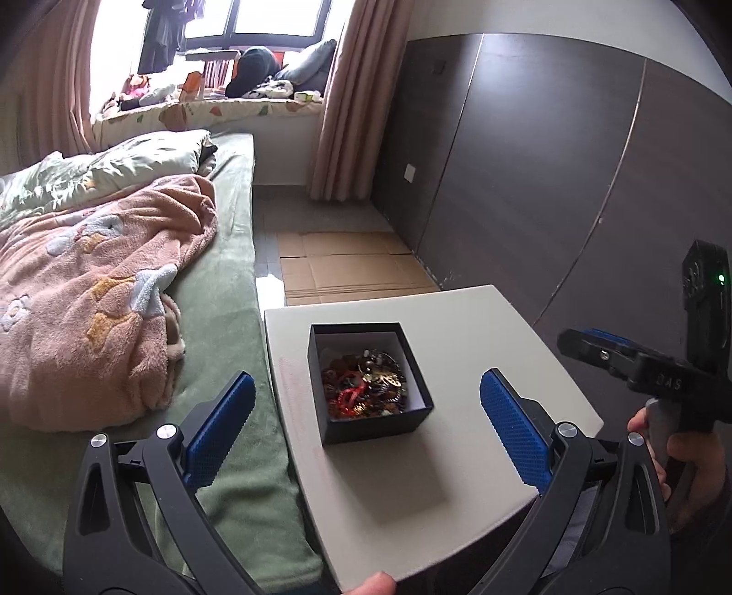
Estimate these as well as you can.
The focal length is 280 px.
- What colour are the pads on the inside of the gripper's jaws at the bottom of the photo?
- The pads are blue.
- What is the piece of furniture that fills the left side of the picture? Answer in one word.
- Bed
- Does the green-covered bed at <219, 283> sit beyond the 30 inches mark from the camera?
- No.
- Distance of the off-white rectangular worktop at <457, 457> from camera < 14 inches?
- Yes.
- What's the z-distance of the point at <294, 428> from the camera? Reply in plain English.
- 10.3 inches.
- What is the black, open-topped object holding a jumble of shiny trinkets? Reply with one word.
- Box
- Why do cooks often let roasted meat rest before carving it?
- To keep it juicy
